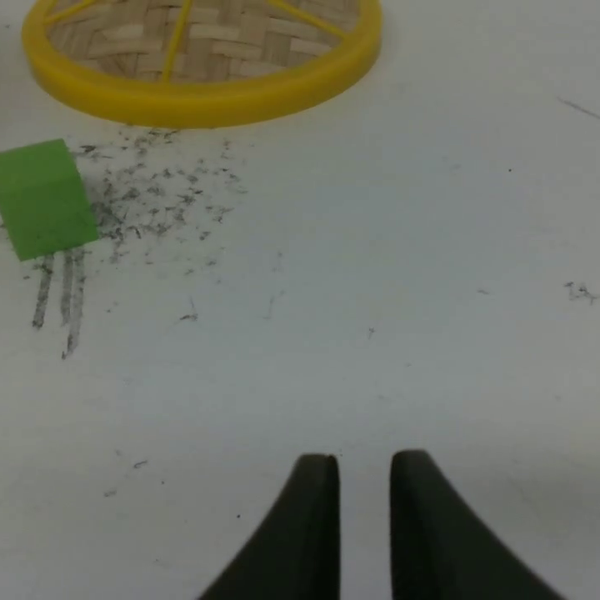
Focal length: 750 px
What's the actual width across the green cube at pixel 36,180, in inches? 1.4 in
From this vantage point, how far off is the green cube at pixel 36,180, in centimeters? 31.4 cm
